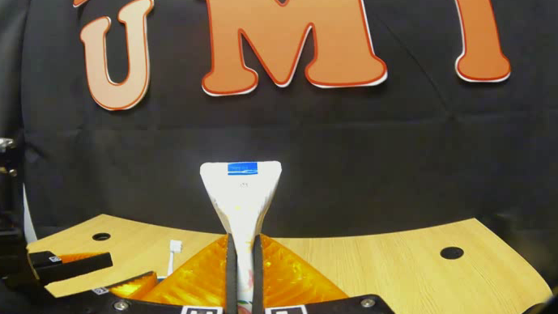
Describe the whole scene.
A gripper with orange, translucent parts holds a white tube-like object with a blue patch near its wide end. Behind it is a light wooden table with dark round holes in it, and a black cloth with large orange letters hangs at the back. A small white item also sits on the table to the left.

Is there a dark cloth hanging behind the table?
Yes, a dark cloth hangs behind the table.

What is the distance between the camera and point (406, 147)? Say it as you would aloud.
Forty-five centimetres.

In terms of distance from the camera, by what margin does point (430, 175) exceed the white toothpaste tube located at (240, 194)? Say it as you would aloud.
Thirty-one centimetres.

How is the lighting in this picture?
Bright enough to see clearly.

